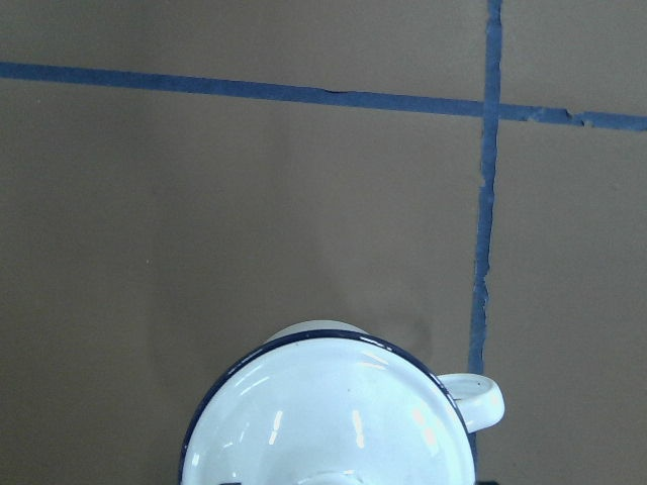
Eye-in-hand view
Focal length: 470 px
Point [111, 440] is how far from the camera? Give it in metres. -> 0.27 m.
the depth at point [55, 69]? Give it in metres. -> 0.28 m.
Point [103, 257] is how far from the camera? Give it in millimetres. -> 276 mm.
